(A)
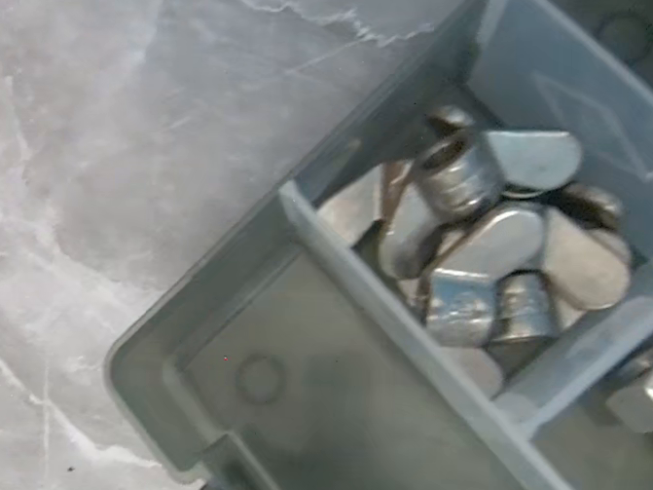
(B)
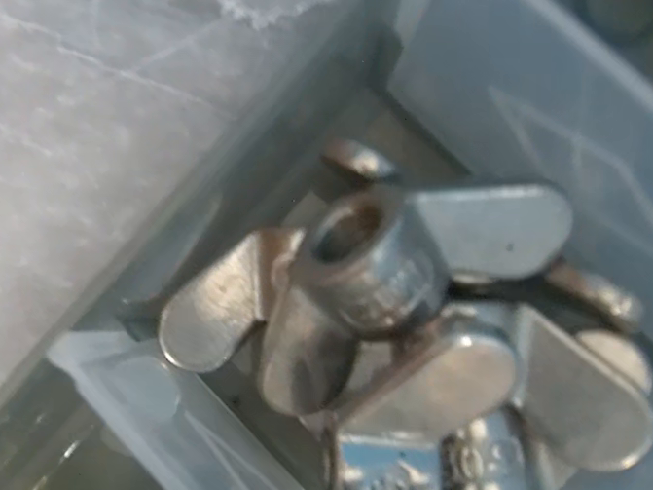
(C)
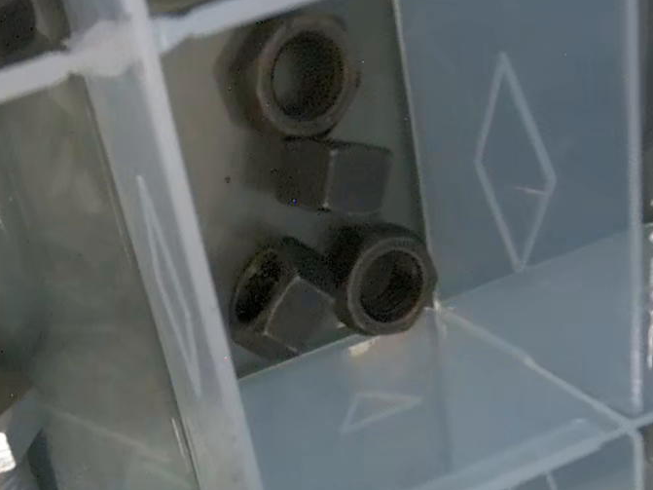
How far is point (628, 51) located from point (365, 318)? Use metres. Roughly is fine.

0.07 metres

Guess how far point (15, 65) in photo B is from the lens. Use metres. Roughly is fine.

0.14 metres

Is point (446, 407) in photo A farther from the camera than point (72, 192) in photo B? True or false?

True

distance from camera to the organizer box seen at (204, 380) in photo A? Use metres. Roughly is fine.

0.21 metres

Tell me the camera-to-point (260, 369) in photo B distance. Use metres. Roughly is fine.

0.12 metres

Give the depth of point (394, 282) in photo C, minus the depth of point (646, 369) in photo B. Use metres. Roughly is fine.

0.04 metres

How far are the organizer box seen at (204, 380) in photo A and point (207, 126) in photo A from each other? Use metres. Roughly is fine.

0.08 metres

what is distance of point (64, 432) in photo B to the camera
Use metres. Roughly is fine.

0.13 metres

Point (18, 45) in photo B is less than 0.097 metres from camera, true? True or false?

False

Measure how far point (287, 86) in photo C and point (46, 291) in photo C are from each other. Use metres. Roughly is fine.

0.06 metres

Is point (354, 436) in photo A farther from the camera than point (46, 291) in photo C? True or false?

True

